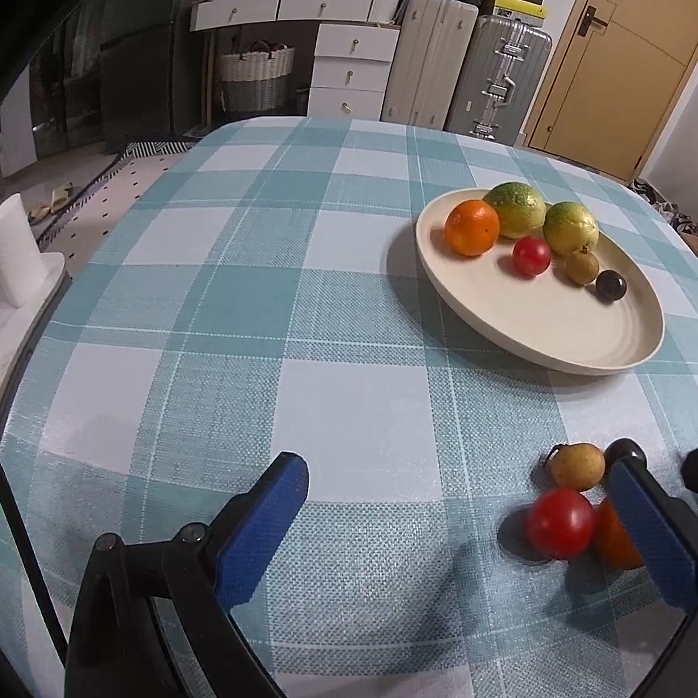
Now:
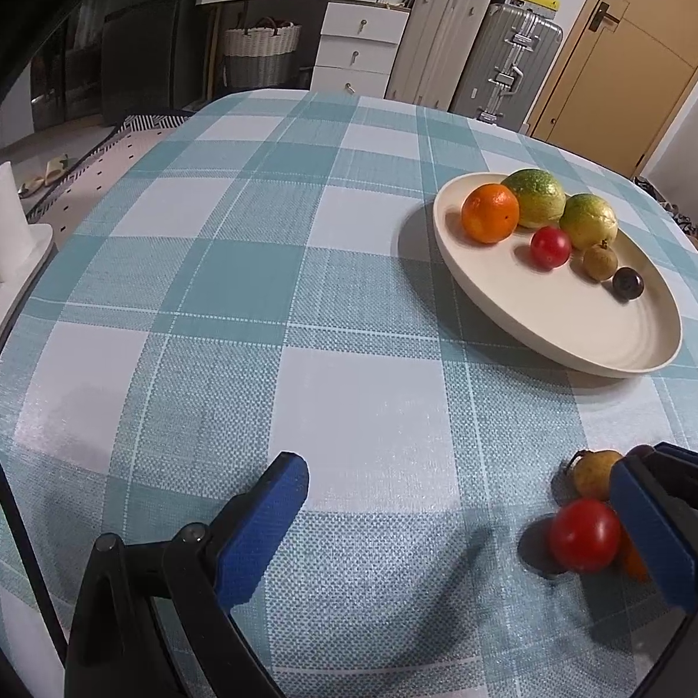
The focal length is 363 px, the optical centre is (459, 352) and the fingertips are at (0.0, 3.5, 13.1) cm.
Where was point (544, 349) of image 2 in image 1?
[523, 352]
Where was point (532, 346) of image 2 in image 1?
[511, 350]
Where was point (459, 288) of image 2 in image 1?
[442, 299]
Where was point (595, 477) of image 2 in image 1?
[568, 468]
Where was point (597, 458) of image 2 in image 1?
[571, 450]
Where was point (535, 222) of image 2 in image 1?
[517, 233]
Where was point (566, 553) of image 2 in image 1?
[542, 540]
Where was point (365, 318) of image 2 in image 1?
[356, 331]
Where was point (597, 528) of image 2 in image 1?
[570, 515]
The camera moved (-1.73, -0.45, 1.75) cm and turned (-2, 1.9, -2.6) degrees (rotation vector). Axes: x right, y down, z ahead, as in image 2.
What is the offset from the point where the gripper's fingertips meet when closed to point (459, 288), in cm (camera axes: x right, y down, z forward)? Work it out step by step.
In image 1: (442, 299)
Lens distortion: small
Without the rotation = (442, 299) rotated by (2, -1.9, 2.6) degrees = (433, 285)
Parallax in x = 433 - 459 = -26 px
Pixels from centre = 433 - 459 = -26 px
Depth = (focal length × move right - pixels from centre × move ahead) / parallax = (363 × (-1.73) - (-26) × 1.75) / (-26) = (-627.99 - (-45.5)) / (-26) = -582.49 / (-26) = 22.4 cm
Right of the camera = (x - centre x) × depth / focal length = (459 - 459) × 22.4 / 363 = 0.0 cm
Down from the camera = (y - centre y) × depth / focal length = (288 - 352) × 22.4 / 363 = -3.9 cm
Offset = (right, down, depth) - fingertips = (0.0, -3.9, 22.4) - (0.0, 3.5, 13.1) = (0.0, -7.4, 9.3) cm
Would closing now pinch that exact spot? no
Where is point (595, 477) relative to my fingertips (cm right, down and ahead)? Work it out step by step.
In image 1: (568, 468)
Lens distortion: too large to triangulate
Depth by eye ≈ 15.6 cm
Right of the camera ≈ 6.4 cm
Down from the camera ≈ 6.0 cm
Offset = (right, down, depth) - fingertips = (6.4, 6.0, 15.6) - (0.0, 3.5, 13.1) = (6.4, 2.5, 2.5) cm
Would closing now pinch that exact spot? no
